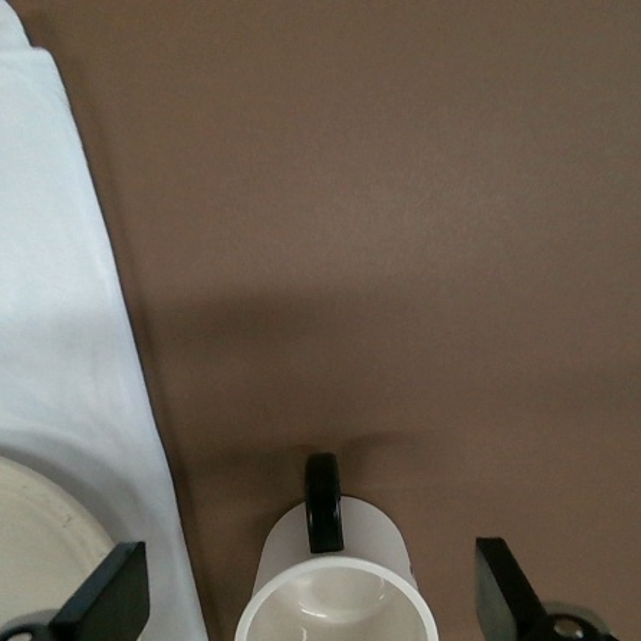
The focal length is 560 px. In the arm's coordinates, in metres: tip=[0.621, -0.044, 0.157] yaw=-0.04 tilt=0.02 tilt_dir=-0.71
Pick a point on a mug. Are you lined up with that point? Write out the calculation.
Mug: at (338, 611)
Where the gripper would land: (322, 415)
Gap right in the image ≈ 0.007 m
Gap up in the image ≈ -0.123 m
Image right, in the arm's axes = (cos(yaw), sin(yaw)) = (cos(-0.04), sin(-0.04)) = (0.999, -0.040)
Image up, in the arm's axes = (-sin(yaw), cos(yaw)) = (0.040, 0.999)
Move = gap right × image right + gap up × image up = 0.007 × (0.999, -0.040) + (-0.123) × (0.040, 0.999) = (0.002, -0.123) m
Target = tip + move = (0.621, -0.044) + (0.002, -0.123) = (0.623, -0.167) m
Distance to move = √(0.002² + (-0.123)²) = 0.123 m
Lined up (within 0.02 m)? 0.123 ≥ 0.02, so no
